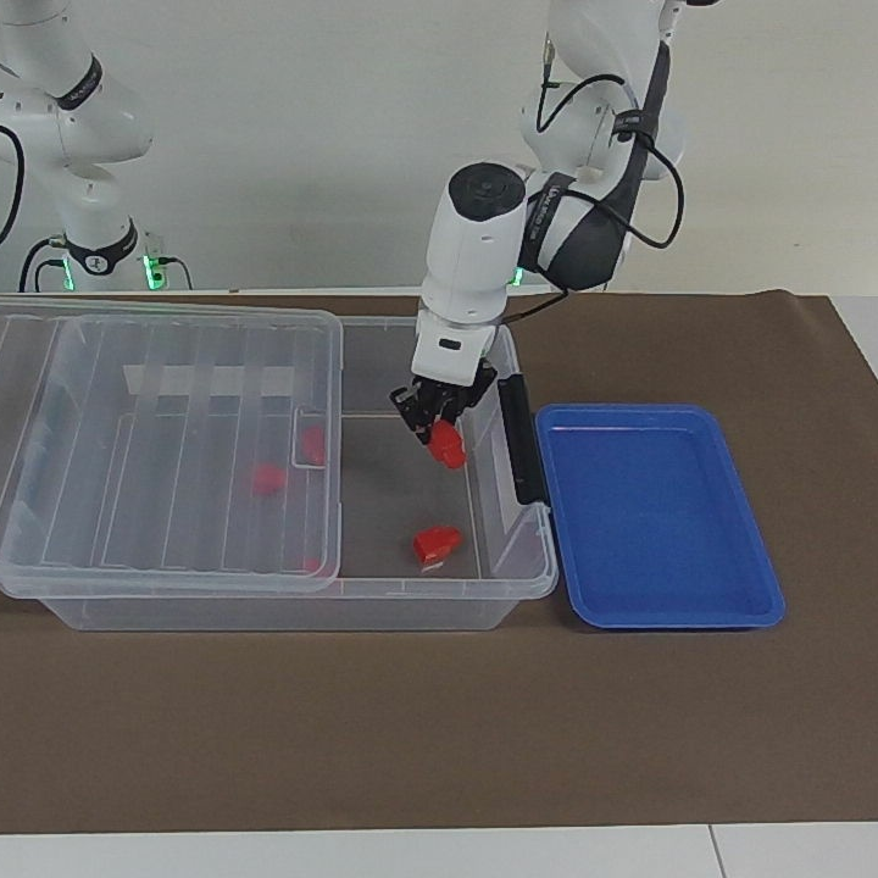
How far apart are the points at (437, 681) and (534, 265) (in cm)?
48.3
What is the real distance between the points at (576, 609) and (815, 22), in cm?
140.8
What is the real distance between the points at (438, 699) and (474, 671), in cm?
5.6
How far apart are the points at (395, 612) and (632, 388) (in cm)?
52.3
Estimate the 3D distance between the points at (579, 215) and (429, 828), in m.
0.64
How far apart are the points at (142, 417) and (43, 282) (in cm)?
70.1
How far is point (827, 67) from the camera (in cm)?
161.4
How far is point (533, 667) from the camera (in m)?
0.89
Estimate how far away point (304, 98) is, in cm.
162.1
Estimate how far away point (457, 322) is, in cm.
74.3
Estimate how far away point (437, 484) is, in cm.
103.8
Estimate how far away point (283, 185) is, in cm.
180.2
